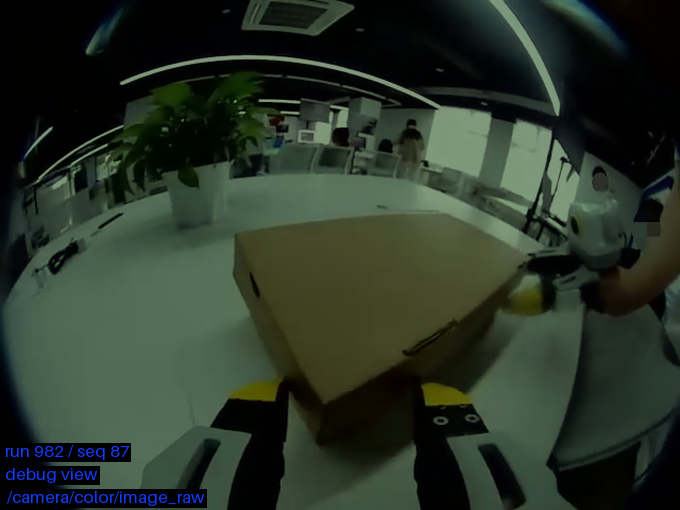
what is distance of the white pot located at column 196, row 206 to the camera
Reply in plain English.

It's 37 cm away.

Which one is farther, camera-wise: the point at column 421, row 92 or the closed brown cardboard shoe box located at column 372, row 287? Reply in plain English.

The point at column 421, row 92 sits farther back.

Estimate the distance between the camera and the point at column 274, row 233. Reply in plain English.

Roughly 16 cm.

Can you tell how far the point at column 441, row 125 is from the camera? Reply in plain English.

The depth is 450 cm.

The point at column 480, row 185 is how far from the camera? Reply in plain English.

Depth: 413 cm.

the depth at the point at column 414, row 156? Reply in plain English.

306 cm or so.

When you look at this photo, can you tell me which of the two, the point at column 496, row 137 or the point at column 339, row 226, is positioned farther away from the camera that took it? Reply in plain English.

the point at column 496, row 137

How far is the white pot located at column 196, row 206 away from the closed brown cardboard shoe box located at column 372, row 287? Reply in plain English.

Just about 44 cm.

